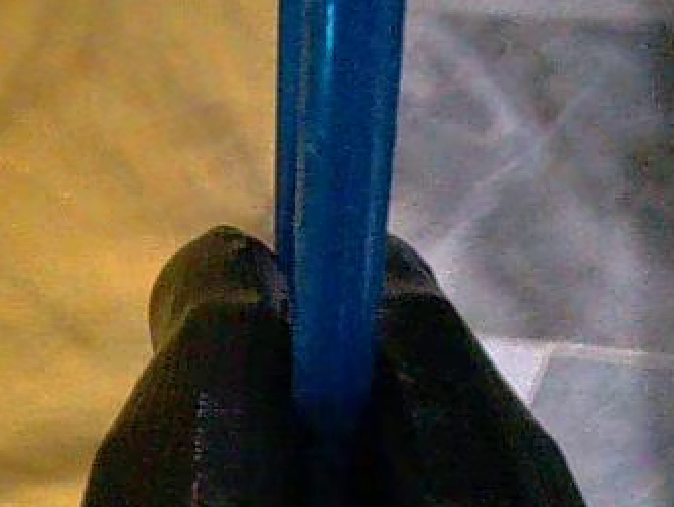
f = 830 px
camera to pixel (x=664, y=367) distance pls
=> Approx. 737 mm.
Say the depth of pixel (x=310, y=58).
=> Approx. 61 mm.
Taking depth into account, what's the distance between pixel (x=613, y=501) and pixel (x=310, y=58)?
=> Approx. 741 mm.
